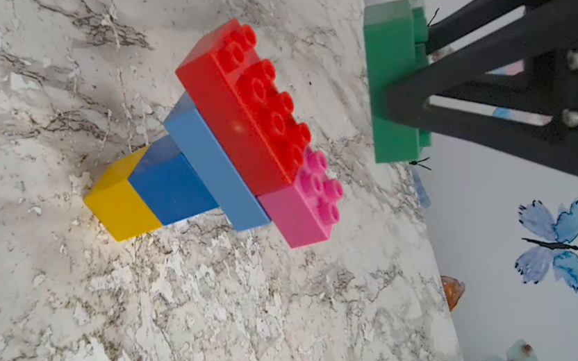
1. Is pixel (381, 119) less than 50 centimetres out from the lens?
yes
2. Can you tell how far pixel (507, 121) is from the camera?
0.205 metres
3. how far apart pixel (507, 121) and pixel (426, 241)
0.557 metres
